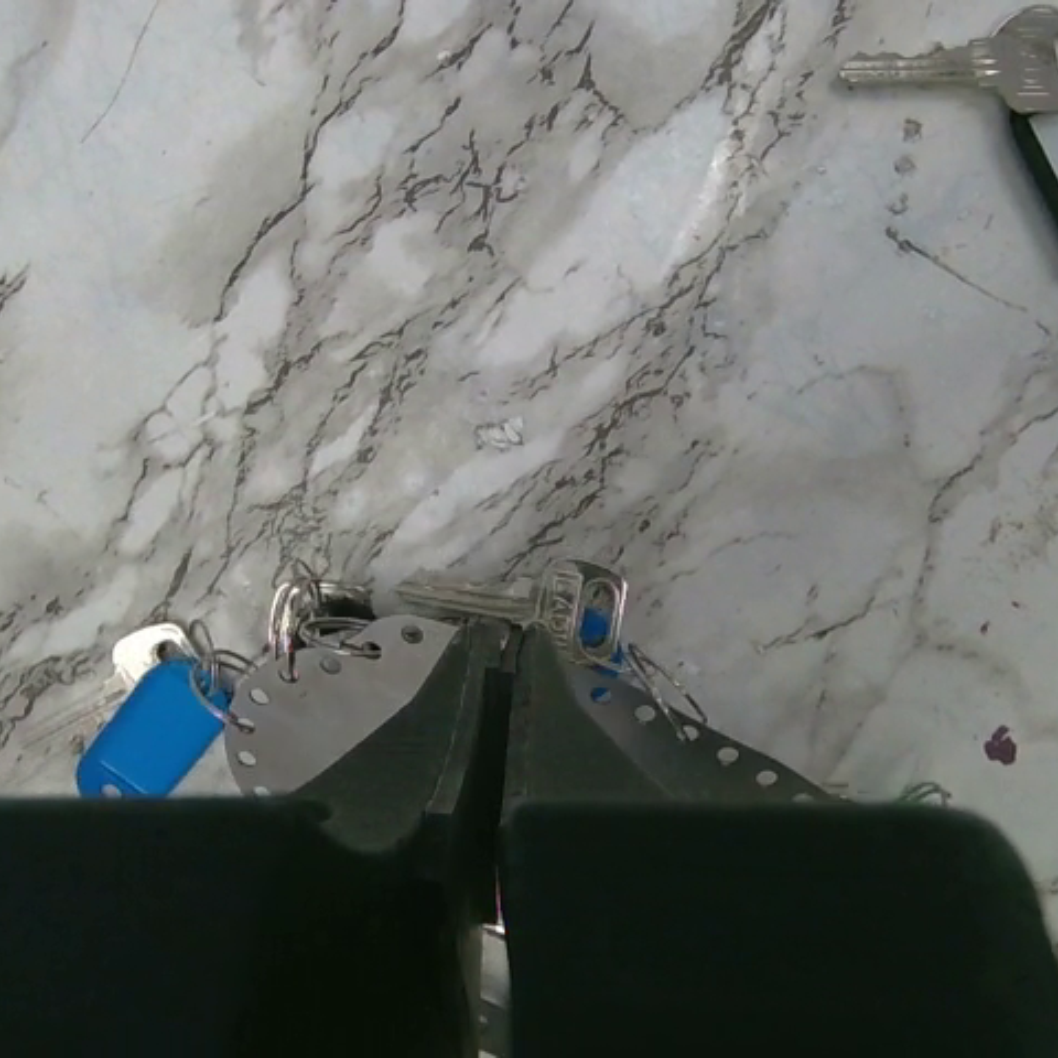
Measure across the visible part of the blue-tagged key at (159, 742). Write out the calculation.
Real span ≈ 2.1 cm
Opposite edges: (118, 711), (190, 766)
Span in the image = √((190 − 118)² + (766 − 711)²) = 91 px
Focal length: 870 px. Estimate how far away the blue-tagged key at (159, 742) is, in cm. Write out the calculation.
Depth = focal length × real span / span in the image = 870 × 2.1 / 91 = 20.1 cm
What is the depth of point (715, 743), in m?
0.172
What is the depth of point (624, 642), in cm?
20.6
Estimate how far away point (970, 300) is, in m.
0.192
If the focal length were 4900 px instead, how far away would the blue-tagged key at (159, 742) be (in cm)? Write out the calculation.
Depth = focal length × real span / span in the image = 4900 × 2.1 / 91 = 113.1 cm
